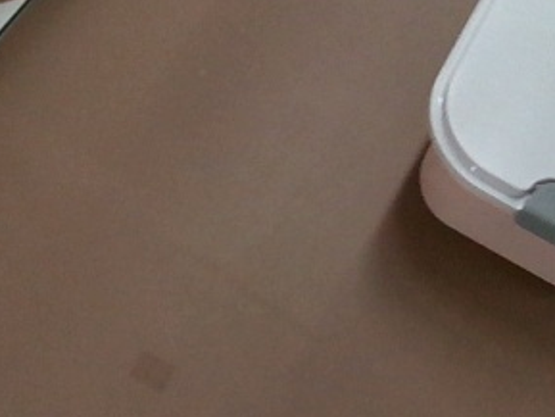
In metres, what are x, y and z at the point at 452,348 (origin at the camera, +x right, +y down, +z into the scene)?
(0.140, 0.113, 0.600)

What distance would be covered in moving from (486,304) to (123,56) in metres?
0.38

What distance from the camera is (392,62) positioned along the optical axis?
68.6 cm

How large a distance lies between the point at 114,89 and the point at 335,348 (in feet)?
0.97

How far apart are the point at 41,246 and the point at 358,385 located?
11.07 inches

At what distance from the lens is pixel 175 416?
567mm

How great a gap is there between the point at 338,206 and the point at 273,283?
87 mm

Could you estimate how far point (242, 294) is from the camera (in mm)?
603

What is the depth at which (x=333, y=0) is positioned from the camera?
27.70 inches

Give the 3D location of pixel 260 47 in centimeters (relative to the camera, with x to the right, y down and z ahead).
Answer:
(-1.6, -14.5, 68.2)

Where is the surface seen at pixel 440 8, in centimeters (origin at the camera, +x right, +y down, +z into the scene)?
(15.0, -18.4, 70.8)

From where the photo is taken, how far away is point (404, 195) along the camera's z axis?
0.64 m

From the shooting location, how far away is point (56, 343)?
580 millimetres

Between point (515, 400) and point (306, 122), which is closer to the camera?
point (515, 400)

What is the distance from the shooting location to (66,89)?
25.81 inches

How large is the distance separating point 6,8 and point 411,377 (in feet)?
1.58

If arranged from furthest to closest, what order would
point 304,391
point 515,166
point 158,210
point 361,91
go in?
point 361,91
point 158,210
point 304,391
point 515,166

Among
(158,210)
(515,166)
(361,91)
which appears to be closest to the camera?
(515,166)

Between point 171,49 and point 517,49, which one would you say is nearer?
point 517,49

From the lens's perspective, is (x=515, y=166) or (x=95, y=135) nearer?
(x=515, y=166)

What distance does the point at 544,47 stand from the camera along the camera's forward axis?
518 mm

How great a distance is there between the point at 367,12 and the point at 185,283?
0.30 m

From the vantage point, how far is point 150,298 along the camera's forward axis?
59.7 cm
